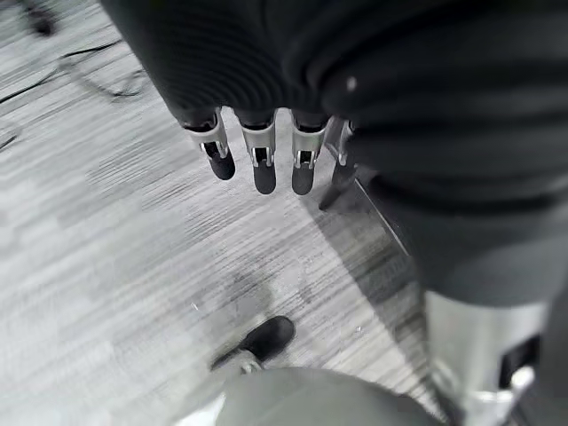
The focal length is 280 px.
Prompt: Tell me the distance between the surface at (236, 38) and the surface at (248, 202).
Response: 56.9 cm

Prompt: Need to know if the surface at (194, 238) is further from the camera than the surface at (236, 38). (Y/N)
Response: Y

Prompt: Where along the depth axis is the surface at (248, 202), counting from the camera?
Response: 61.2 cm

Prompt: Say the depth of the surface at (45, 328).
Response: 54.3 cm

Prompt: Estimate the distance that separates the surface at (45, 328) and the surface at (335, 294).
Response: 57.6 cm

